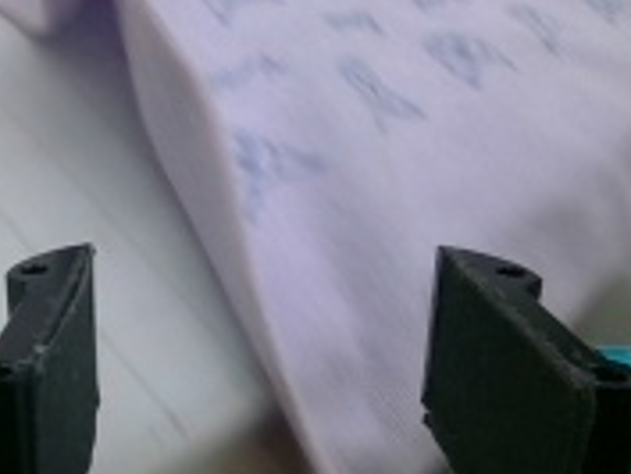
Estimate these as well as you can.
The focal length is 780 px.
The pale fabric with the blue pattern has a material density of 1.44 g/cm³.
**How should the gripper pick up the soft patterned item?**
Pinch a loose edge or fold gently and lift slowly so it doesn't slip or snag.

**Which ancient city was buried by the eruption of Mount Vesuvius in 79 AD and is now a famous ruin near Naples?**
Pompeii

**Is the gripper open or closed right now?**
The gripper is open, with a wide gap between its two fingers.

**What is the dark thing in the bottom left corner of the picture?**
A gripper finger

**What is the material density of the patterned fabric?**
The fabric's material density is 1.44 g/cm³.

**Give the depth of point column 144, row 433 relative to the camera. Answer in m.**
around 0.132 m

**So how far away from us is the cloth seen at column 433, row 40 in this picture? Answer in m.**
around 0.265 m

**how far past point column 5, row 155 is point column 333, row 165, depth-wise
Answer in m.**
around 0.033 m

**For point column 568, row 251 and point column 390, row 411, which is farther from the camera?**
point column 568, row 251

